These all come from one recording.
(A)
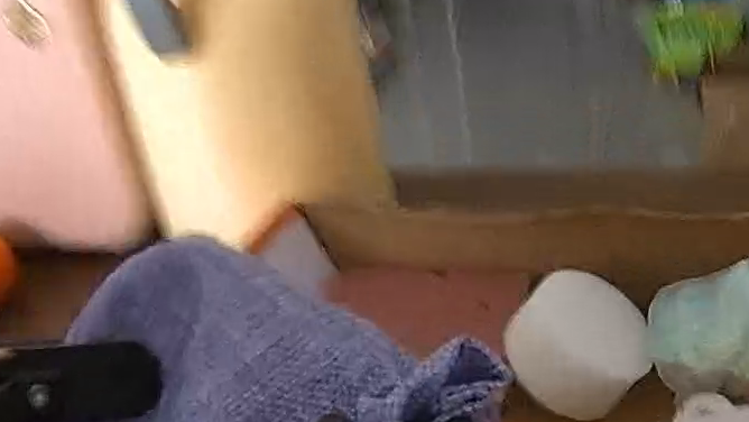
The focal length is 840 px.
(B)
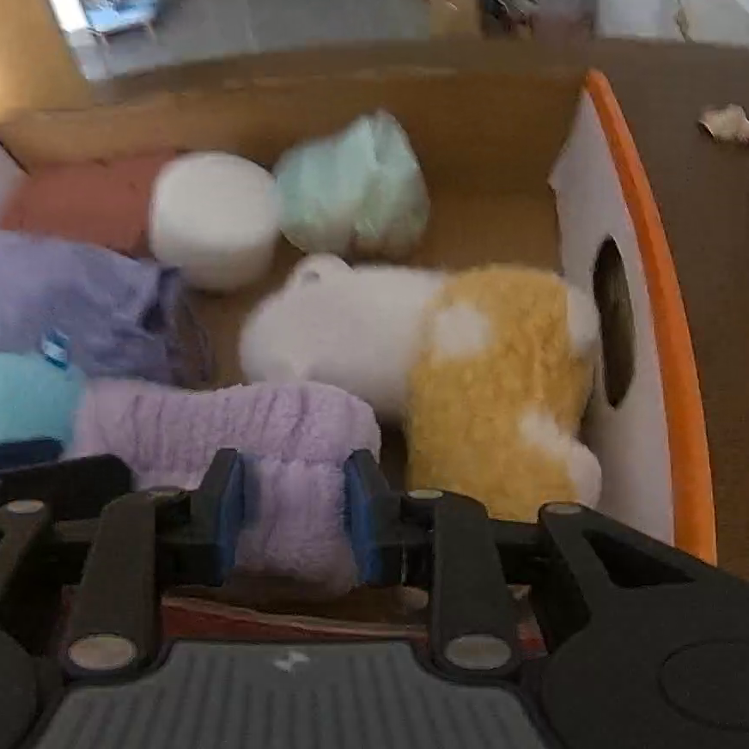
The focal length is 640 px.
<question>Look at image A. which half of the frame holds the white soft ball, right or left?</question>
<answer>right</answer>
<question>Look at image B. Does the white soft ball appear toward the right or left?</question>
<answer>left</answer>
